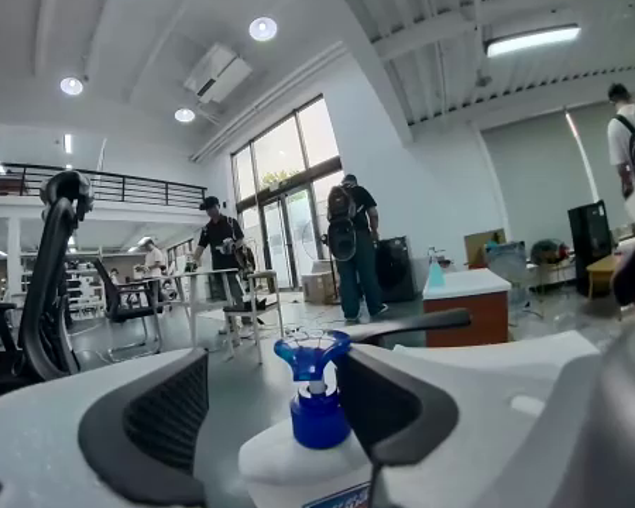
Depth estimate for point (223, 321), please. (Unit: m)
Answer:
Maybe 2.8 metres.
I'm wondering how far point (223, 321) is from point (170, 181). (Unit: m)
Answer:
That's roughly 5.1 metres.
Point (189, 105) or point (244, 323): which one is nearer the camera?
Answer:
Going with point (244, 323).
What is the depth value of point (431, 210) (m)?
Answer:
Depth: 3.3 metres.
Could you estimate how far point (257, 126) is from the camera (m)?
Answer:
About 5.1 metres.
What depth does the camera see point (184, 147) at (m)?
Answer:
It's 5.6 metres away.
